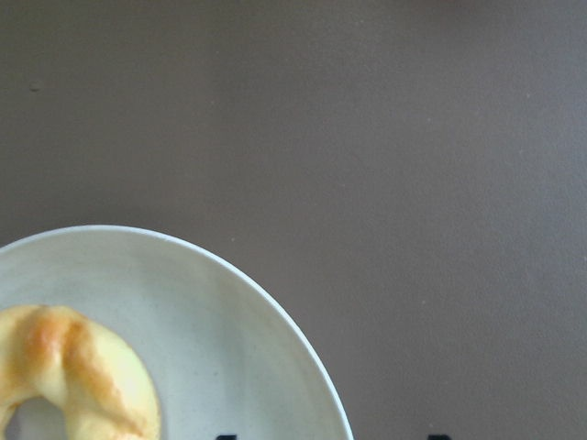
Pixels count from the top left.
From the camera's viewpoint, the closer of the spot at (x=567, y=405) and the spot at (x=109, y=133) is the spot at (x=567, y=405).
Given the spot at (x=531, y=298) and the spot at (x=189, y=79), the farther one from the lens is the spot at (x=189, y=79).
The distance between the lens and the spot at (x=389, y=38) is 18.8 cm.
From the lens, the spot at (x=352, y=261) is about 17.8 cm away.
